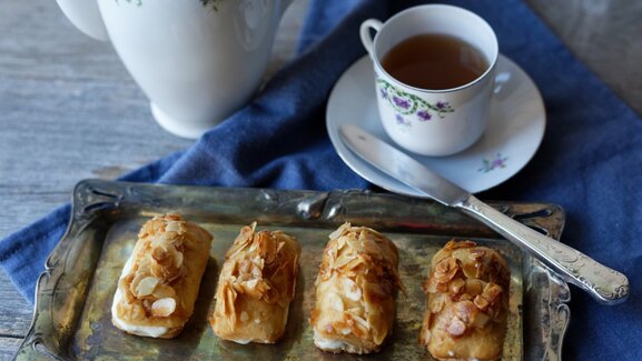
- object length the silver knife at (492, 218): 197 millimetres
- longest side of the saucer at (463, 166): 143 millimetres
- the decorated knife handle at (554, 253) actual length: 110 millimetres
- depth reading for the golden brown pastry at (355, 291): 708 millimetres
